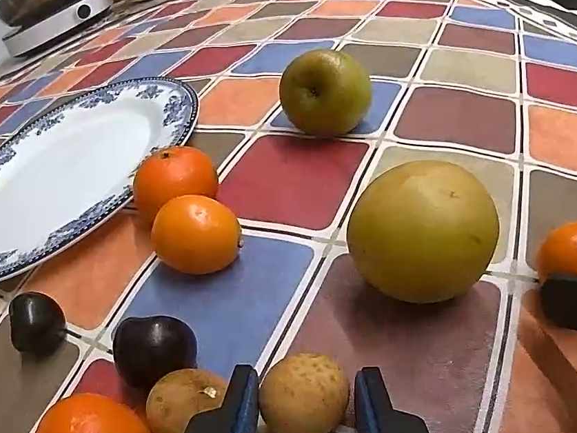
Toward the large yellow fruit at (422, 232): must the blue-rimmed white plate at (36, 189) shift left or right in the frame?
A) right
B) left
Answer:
A)
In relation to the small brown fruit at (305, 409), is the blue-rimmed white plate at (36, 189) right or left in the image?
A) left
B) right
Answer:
A)
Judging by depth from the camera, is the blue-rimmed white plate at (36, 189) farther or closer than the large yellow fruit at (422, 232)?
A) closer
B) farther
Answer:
B)
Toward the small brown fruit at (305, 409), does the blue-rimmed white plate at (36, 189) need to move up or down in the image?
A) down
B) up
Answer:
A)
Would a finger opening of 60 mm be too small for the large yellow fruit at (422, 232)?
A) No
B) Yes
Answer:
A)
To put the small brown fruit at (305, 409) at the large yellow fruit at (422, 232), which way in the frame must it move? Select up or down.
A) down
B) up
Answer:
B)
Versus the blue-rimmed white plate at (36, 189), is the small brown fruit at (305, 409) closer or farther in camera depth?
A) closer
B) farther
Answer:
A)
